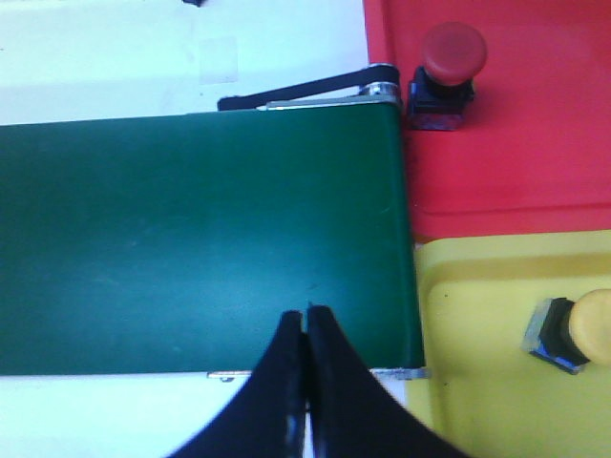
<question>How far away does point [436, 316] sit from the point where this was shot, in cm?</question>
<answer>About 30.6 centimetres</answer>
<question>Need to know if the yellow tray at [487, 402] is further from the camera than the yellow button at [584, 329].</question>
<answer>Yes</answer>
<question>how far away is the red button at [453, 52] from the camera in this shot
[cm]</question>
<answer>About 27.7 centimetres</answer>
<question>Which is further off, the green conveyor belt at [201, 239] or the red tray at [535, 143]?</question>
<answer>The red tray</answer>
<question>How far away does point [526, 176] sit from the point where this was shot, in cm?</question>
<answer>About 32.9 centimetres</answer>
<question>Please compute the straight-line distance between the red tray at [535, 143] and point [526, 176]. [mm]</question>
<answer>About 26 millimetres</answer>
